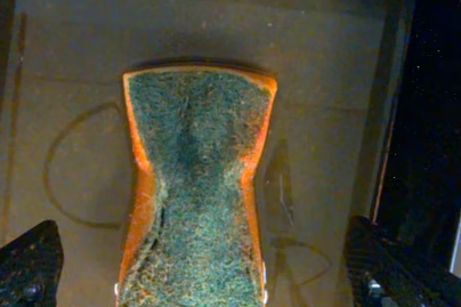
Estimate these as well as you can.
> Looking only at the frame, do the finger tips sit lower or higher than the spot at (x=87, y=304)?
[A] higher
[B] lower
A
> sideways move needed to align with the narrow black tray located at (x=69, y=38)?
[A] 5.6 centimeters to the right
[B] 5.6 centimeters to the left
B
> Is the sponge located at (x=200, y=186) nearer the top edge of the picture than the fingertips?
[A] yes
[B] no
A
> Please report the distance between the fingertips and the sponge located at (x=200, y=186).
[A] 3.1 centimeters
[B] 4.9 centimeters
A
